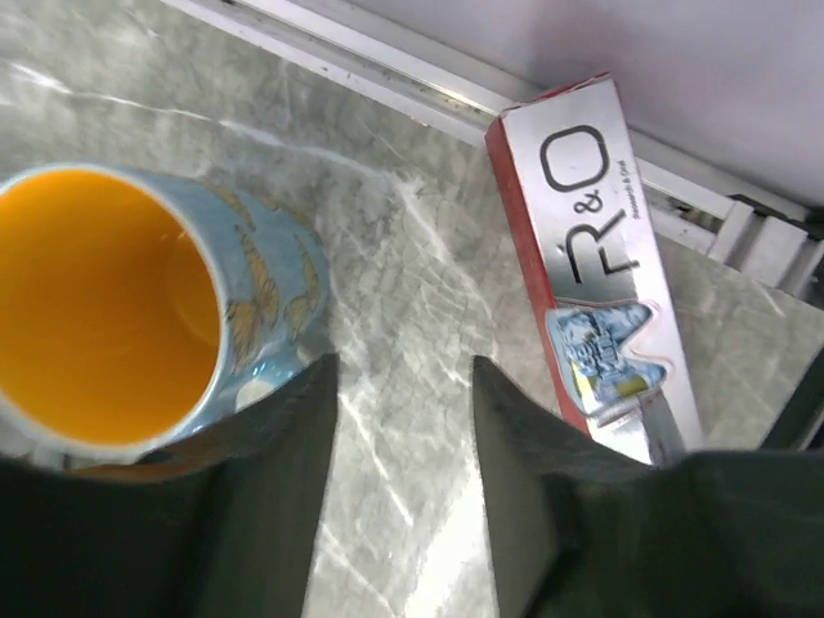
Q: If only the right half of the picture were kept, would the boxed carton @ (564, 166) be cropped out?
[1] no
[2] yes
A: [1]
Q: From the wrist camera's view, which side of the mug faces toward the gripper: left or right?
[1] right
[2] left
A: [1]
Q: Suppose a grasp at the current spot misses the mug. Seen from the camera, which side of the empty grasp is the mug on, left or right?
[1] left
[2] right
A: [1]
